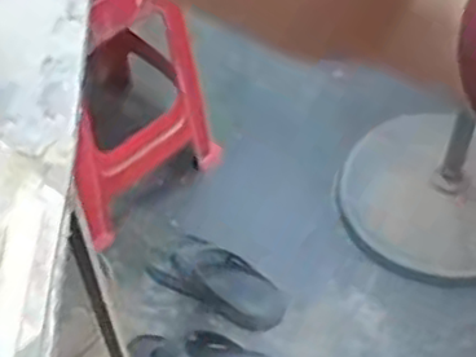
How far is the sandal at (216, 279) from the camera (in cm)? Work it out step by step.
Opposite edges: (162, 253), (283, 316)
Actual span ≈ 25.1 cm
Apparent span = √((283 - 162)² + (316 - 253)²) = 136 px
Focal length ≈ 800 px
Distance = focal length × actual span / apparent span = 800 × 25.1 / 136 = 147.6 cm
